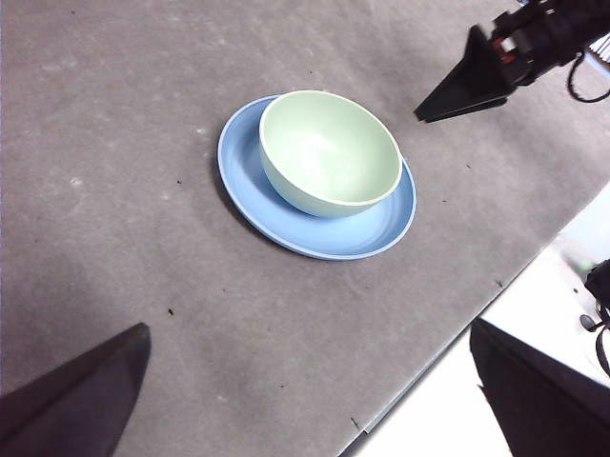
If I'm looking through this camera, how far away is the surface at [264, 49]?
531 mm.
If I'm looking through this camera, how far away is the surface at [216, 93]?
463 mm.
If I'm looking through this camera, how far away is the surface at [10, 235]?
313 mm.
